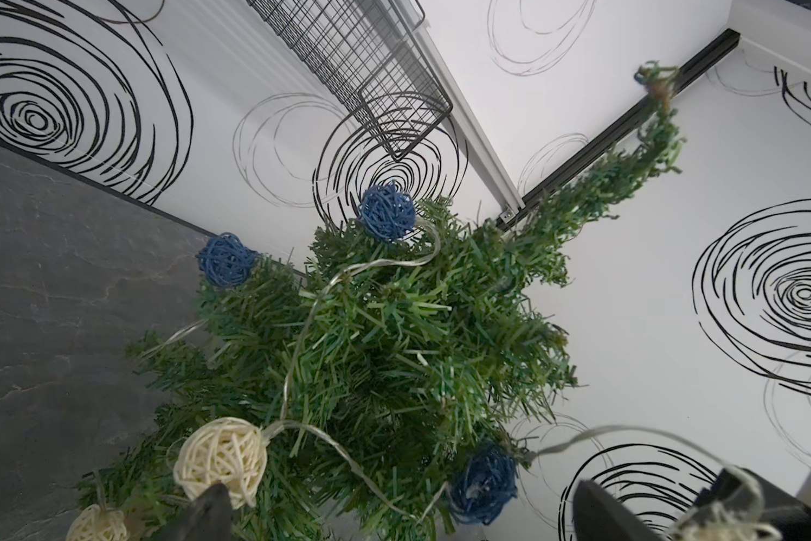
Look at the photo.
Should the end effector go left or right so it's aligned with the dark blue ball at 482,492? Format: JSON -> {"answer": "right"}
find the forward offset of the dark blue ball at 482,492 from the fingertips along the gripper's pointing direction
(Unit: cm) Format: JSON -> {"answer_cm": 5}
